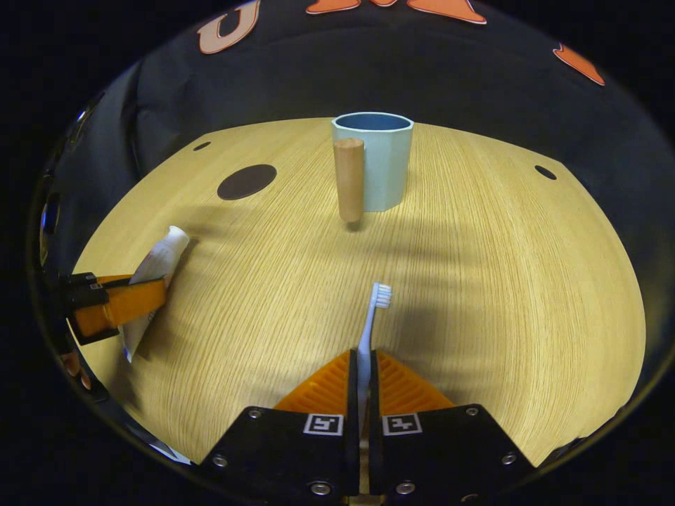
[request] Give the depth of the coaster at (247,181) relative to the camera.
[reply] 30.2 centimeters.
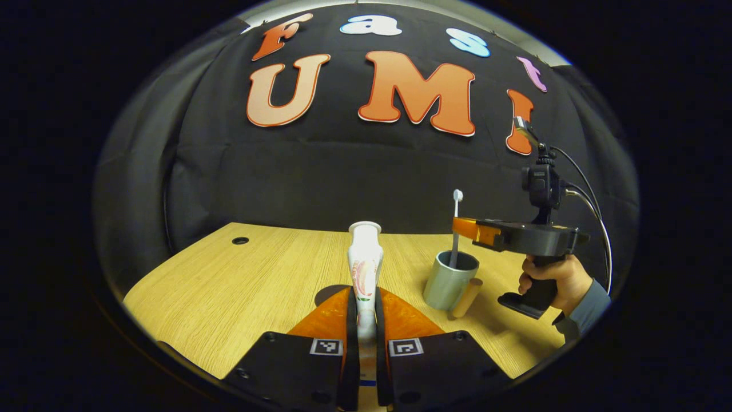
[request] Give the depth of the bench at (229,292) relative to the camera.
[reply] 27.3 centimeters.
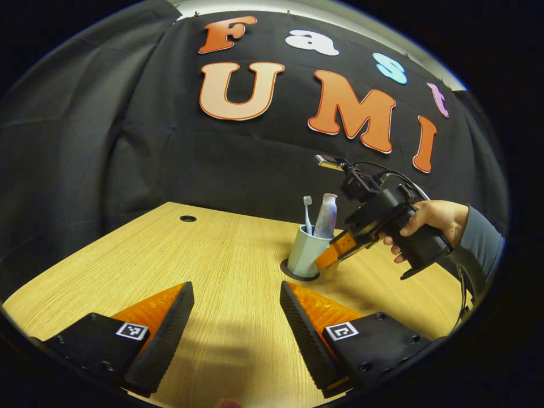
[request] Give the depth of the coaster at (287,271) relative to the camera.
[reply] 40.4 centimeters.
